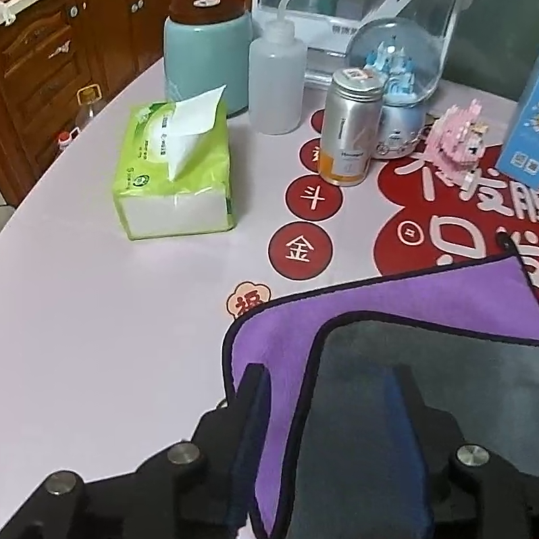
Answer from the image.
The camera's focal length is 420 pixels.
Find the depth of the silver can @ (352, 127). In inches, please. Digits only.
14.2

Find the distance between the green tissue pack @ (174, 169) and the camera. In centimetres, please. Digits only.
31.3

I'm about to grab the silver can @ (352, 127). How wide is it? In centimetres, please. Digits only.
5.2

